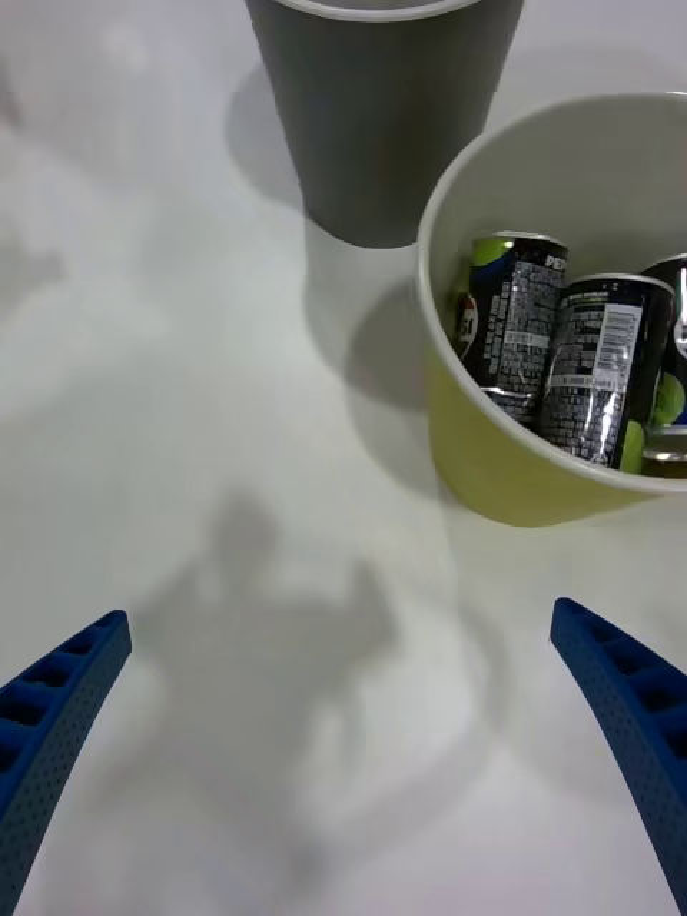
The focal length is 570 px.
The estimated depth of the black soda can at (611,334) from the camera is 27 centimeters.
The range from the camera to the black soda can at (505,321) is 29 centimeters.
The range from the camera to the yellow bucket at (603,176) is 32 centimeters.
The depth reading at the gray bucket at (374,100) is 36 centimeters.
